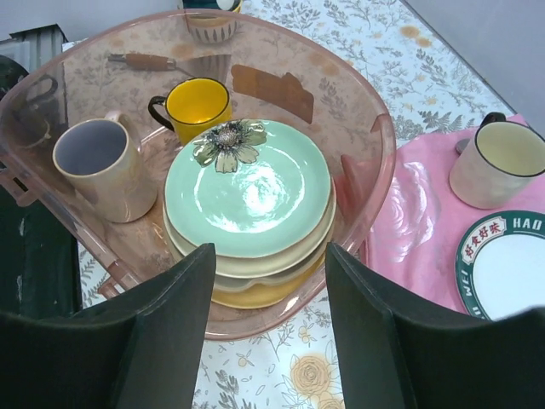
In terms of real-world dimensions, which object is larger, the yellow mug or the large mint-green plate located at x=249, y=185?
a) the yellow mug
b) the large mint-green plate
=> b)
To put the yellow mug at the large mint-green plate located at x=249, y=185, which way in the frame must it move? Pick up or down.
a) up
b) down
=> b)
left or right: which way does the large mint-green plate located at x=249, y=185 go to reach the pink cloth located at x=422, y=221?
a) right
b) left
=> a)
